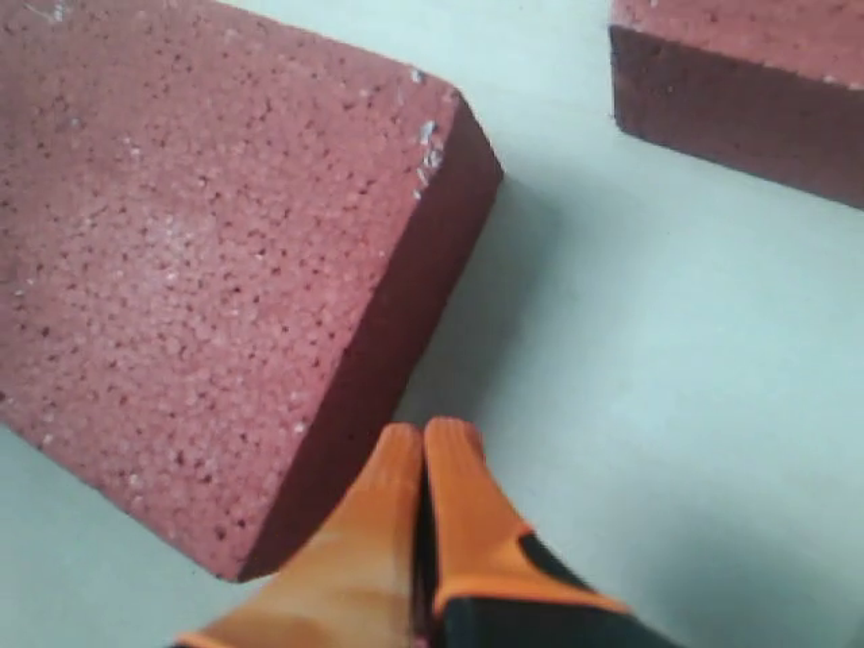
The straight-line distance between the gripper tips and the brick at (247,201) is 7 cm.
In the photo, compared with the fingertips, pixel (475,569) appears lower.
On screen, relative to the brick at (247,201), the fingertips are lower.
